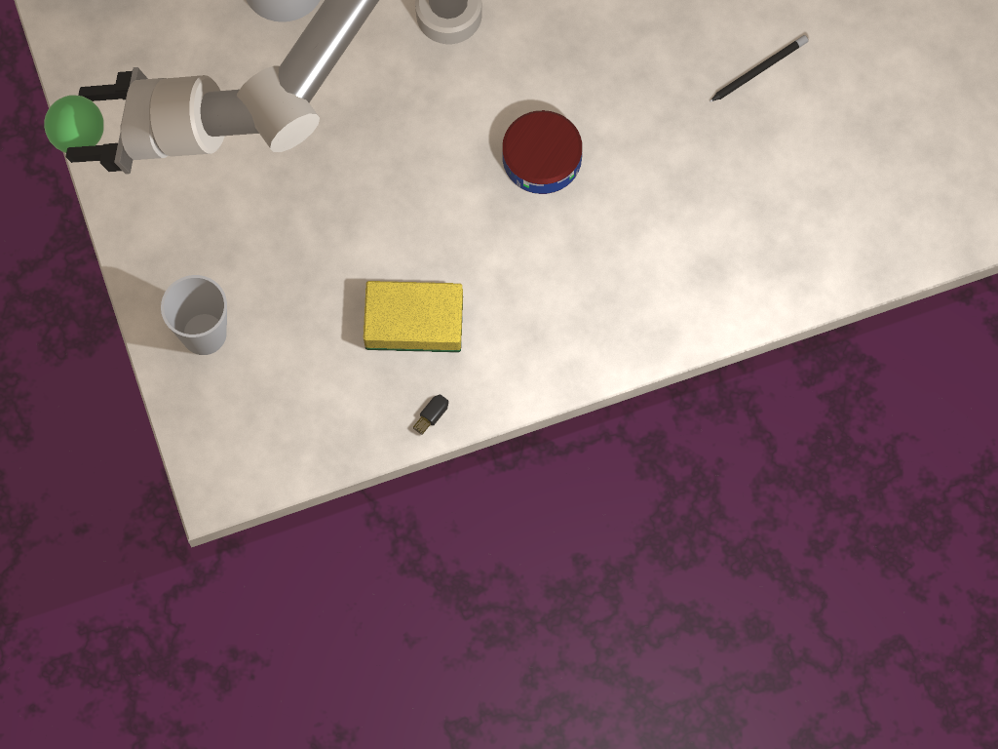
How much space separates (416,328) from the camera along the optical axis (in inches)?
99.20

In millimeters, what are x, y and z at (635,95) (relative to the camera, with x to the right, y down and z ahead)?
(148, -301, 2639)

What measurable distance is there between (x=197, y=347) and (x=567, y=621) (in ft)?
2.996

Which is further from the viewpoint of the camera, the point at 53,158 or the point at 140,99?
the point at 53,158

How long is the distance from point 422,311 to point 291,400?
164 mm

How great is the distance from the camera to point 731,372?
336.1 cm

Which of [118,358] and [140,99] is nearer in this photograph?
[140,99]

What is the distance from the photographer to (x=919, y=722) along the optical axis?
10.517 ft

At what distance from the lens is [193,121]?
2.275 meters

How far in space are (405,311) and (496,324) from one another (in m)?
0.099

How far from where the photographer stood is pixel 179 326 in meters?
2.536

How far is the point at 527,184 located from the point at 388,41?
0.235 meters

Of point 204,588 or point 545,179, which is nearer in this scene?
point 545,179

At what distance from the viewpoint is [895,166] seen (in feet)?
8.563

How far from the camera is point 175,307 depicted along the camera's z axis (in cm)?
251.3

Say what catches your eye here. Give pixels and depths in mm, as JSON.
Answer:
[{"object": "can", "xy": [542, 152], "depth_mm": 2580}, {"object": "ball", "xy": [73, 123], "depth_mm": 2328}]

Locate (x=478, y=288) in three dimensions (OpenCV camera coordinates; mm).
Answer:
(-22, -91, 2570)

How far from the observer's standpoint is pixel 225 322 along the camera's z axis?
2498 millimetres
